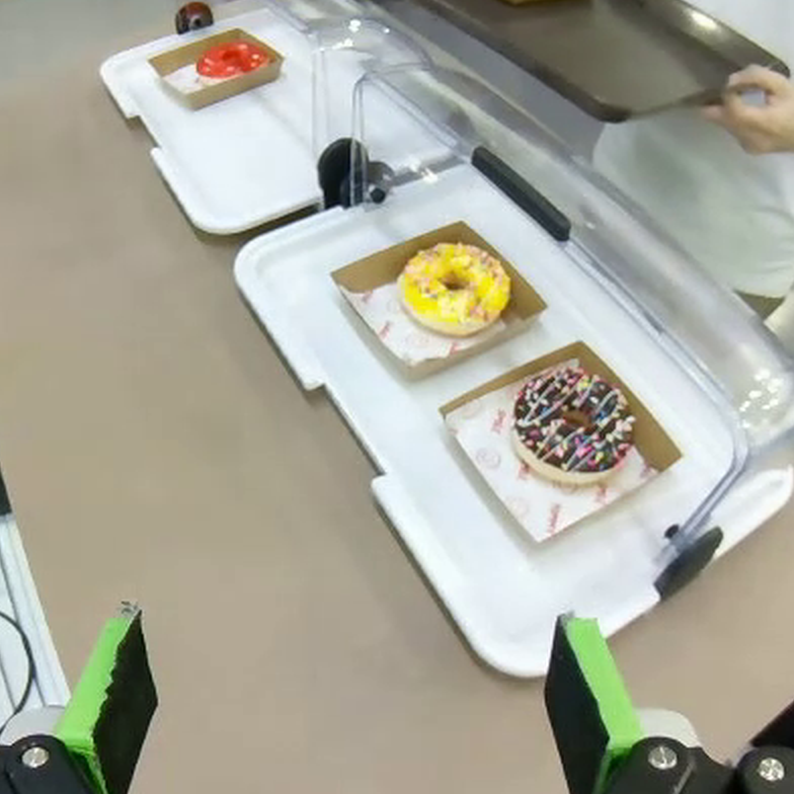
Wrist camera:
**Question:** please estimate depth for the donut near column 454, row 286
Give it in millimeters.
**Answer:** 620mm

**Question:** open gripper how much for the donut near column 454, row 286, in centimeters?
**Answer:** 9.3cm

